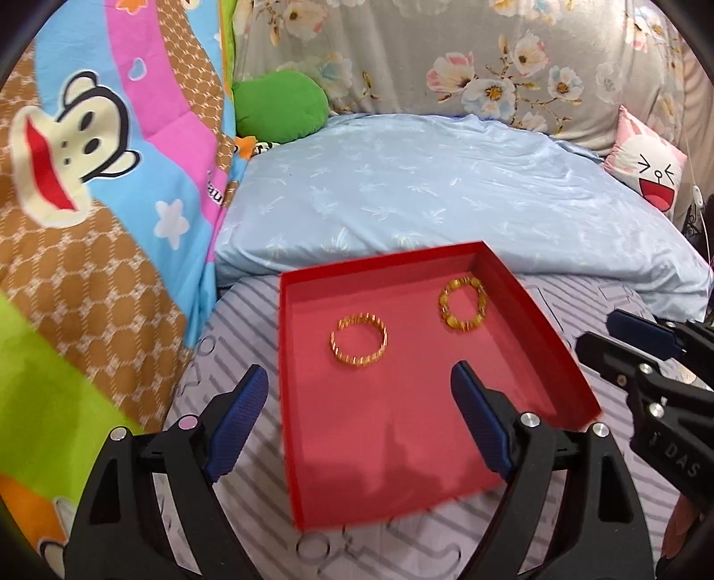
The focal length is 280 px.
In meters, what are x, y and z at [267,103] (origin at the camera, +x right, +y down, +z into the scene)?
(-0.268, -0.565, 0.658)

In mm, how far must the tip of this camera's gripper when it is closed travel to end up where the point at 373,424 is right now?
111

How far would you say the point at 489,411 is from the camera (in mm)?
76

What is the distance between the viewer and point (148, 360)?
0.207m

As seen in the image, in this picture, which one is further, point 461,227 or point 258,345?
point 461,227

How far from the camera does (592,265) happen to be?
0.300m

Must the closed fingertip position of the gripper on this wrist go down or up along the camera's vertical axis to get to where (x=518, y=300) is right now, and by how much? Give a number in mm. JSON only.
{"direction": "up", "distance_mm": 24}

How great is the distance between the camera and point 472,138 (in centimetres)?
69.8

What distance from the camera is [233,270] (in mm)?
357

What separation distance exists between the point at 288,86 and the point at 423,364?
90.4 centimetres

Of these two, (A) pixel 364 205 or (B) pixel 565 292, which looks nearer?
(B) pixel 565 292

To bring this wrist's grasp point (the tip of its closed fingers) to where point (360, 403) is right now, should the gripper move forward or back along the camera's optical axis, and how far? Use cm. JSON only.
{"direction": "forward", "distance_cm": 9.3}

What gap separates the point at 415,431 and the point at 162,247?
0.315 m

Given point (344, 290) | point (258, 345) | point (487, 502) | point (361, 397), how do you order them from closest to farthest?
point (487, 502), point (361, 397), point (258, 345), point (344, 290)

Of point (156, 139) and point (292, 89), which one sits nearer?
point (156, 139)

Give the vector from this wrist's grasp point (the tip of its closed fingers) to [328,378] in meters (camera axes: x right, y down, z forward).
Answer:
(-0.026, 0.046, 0.112)

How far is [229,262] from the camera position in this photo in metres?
0.351

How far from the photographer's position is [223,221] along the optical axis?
0.391 metres

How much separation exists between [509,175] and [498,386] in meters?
0.474

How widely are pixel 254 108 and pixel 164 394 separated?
0.777 metres

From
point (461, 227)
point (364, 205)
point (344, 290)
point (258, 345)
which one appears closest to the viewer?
point (258, 345)

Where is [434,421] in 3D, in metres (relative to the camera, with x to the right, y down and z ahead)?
(0.065, 0.110, 0.206)

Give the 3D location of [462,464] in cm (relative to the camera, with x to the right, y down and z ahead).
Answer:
(8.4, 13.9, 17.5)

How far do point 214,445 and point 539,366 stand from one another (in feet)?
0.899

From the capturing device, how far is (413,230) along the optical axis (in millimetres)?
344

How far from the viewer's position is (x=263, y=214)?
393mm
